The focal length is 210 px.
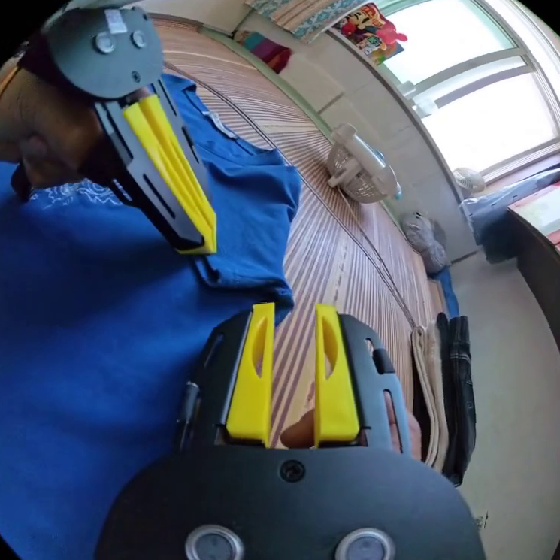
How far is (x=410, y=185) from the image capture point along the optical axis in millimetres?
1589

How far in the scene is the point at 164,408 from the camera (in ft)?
0.50

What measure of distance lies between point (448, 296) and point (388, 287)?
1271 mm

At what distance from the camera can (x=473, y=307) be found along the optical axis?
1.39 metres

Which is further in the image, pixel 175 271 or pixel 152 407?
pixel 175 271

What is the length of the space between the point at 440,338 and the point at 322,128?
4.912ft

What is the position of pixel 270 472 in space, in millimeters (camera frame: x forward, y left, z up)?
(39, 3, -48)

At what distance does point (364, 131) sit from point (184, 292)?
1.95 metres

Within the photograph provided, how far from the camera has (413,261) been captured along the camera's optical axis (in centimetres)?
128.9

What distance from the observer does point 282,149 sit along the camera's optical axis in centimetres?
56.7

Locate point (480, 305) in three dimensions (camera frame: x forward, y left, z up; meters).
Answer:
(1.338, -1.788, -0.158)

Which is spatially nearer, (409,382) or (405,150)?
(409,382)

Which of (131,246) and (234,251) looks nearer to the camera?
(131,246)

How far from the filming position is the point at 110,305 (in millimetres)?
160

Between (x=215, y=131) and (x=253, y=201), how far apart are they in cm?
20.2

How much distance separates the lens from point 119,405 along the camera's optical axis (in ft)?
0.42

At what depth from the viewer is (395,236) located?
1.20 m

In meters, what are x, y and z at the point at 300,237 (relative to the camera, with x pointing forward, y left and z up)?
(0.416, -0.040, 0.084)

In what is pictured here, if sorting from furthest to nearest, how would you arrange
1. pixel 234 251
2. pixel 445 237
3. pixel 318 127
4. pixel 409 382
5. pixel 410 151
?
1. pixel 445 237
2. pixel 410 151
3. pixel 318 127
4. pixel 409 382
5. pixel 234 251

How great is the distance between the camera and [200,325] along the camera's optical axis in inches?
8.34

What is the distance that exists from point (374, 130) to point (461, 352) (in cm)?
178.2

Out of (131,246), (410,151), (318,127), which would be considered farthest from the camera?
(410,151)

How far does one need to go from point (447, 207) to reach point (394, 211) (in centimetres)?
56.7
